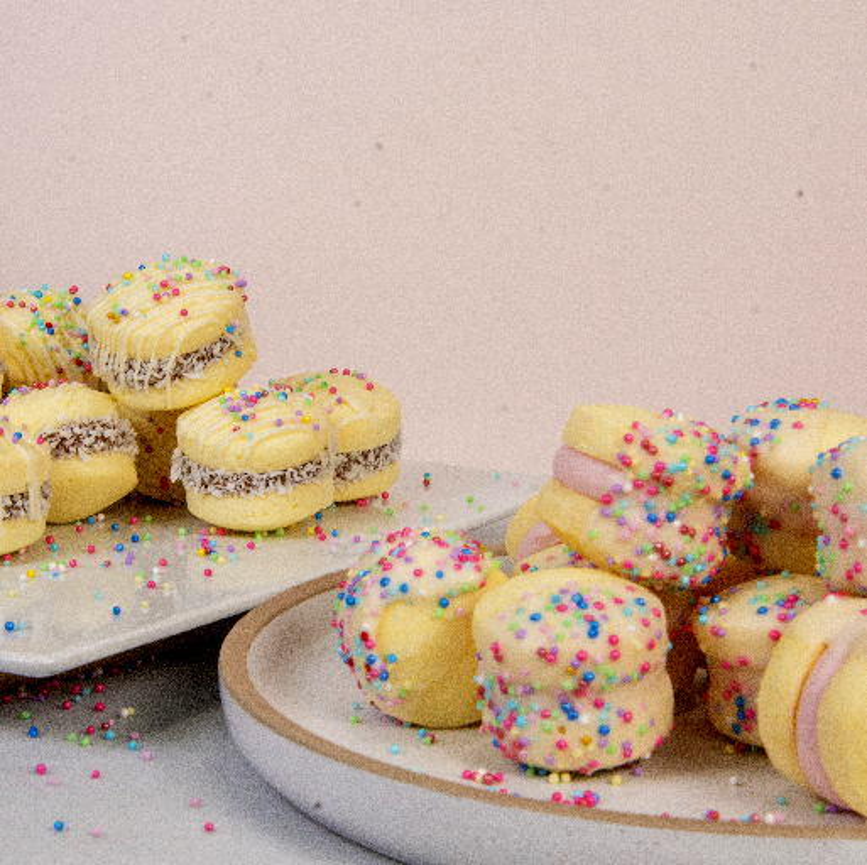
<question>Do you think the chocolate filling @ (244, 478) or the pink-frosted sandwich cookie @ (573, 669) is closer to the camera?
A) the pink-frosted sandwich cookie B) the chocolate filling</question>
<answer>A</answer>
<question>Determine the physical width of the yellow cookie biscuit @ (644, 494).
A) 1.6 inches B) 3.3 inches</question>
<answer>A</answer>
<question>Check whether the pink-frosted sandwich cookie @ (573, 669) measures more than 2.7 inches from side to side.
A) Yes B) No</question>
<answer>B</answer>
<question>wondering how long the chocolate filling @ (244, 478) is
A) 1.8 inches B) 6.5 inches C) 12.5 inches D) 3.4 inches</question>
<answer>A</answer>
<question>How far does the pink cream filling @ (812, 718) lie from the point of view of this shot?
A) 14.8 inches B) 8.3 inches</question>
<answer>A</answer>
